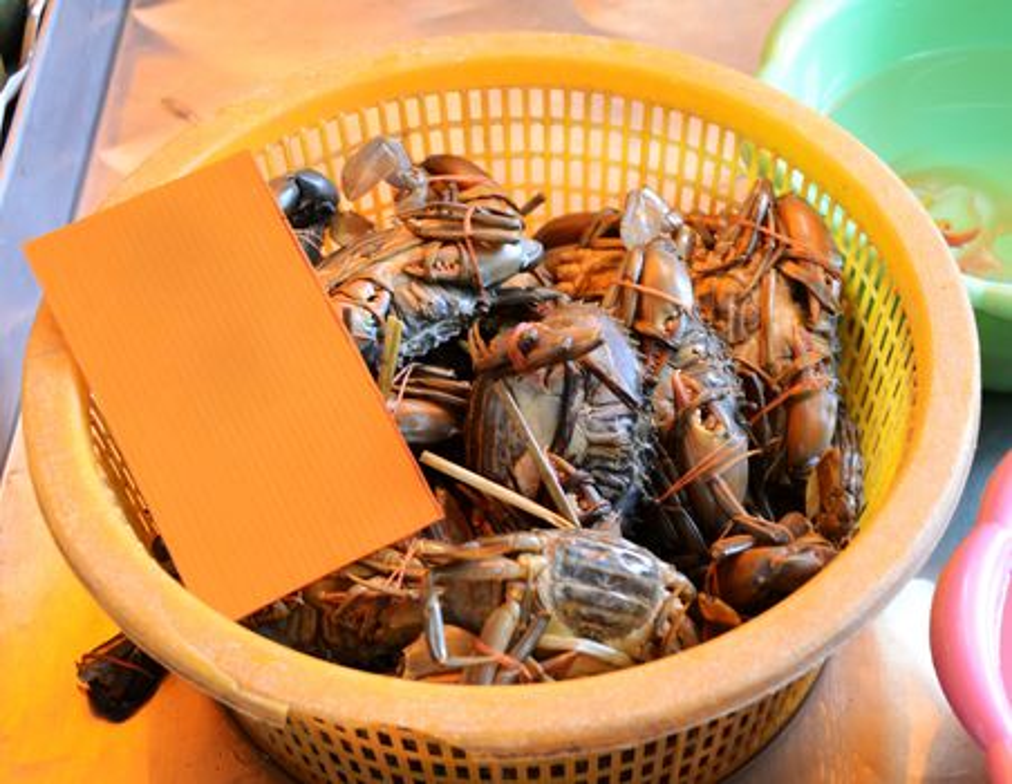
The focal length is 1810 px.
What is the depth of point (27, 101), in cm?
113.8
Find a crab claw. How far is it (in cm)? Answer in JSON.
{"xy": [708, 453], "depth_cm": 90.3}
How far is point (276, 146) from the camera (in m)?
0.984
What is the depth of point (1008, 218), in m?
1.197
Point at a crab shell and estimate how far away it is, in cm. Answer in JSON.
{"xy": [565, 411], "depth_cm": 88.4}
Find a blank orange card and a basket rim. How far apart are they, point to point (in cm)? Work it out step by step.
Blank orange card: pixel (229, 388), depth ≈ 83.5 cm
Basket rim: pixel (540, 706), depth ≈ 72.7 cm
Gap in the image plane ≈ 19.1 cm
Depth gap = 83.5 − 72.7 = 10.8 cm
Distance = √(gap in the image plane² + depth gap²) = √(19.1² + 10.8²) = 21.9 cm
